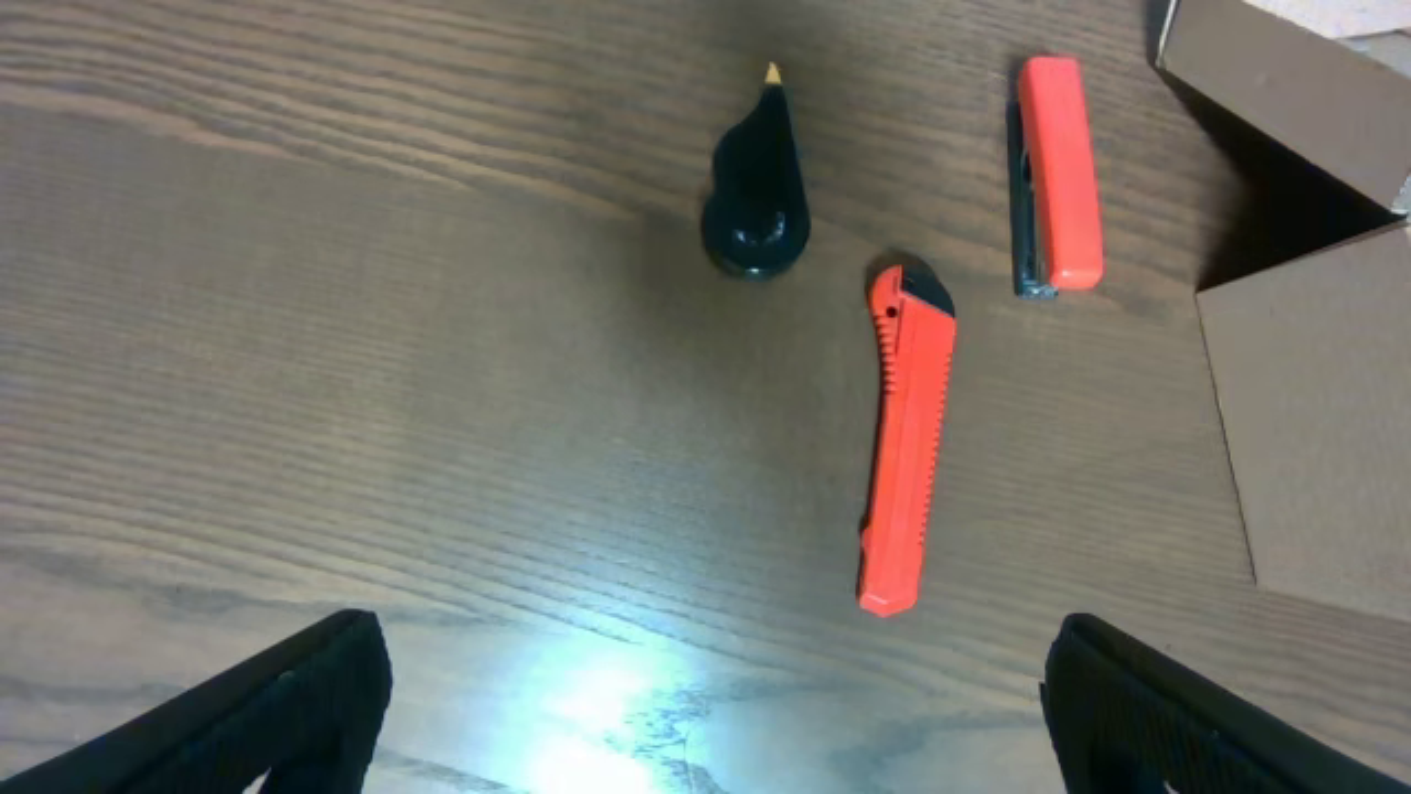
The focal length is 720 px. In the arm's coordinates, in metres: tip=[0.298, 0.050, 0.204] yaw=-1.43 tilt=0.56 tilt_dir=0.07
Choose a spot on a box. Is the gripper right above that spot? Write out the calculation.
Box: pixel (1301, 62)
Where the gripper would land: (684, 528)
Gap right in the image ≈ 0.220 m
Gap up in the image ≈ 0.173 m
Image right, in the arm's axes = (cos(yaw), sin(yaw)) = (cos(-1.43), sin(-1.43)) = (0.140, -0.990)
Image up, in the arm's axes = (-sin(yaw), cos(yaw)) = (0.990, 0.140)
Move = gap right × image right + gap up × image up = 0.220 × (0.140, -0.990) + 0.173 × (0.990, 0.140) = (0.202, -0.194) m
New position = tip + move = (0.298, 0.050) + (0.202, -0.194) = (0.500, -0.144) m
Length of the move = √(0.202² + (-0.194)²) = 0.280 m
Lined up (within 0.02 m)? 0.280 ≥ 0.02, so no
